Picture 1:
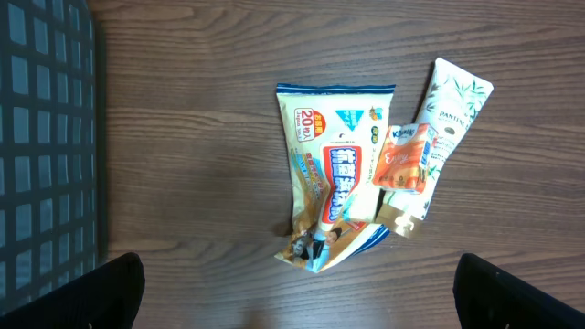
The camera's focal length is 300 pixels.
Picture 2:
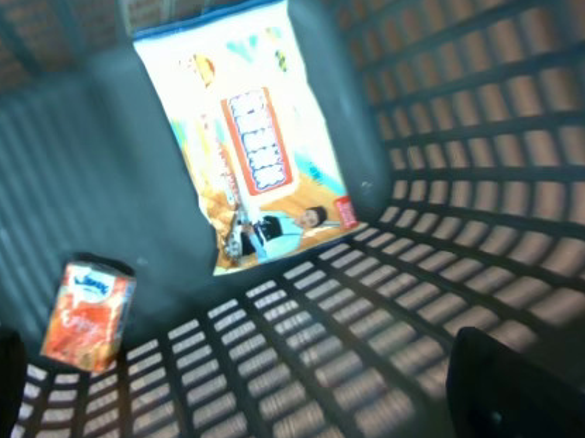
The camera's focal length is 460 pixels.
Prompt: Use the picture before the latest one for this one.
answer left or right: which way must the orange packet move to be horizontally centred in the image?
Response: Left.

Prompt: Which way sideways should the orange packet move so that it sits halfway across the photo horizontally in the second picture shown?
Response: Right.

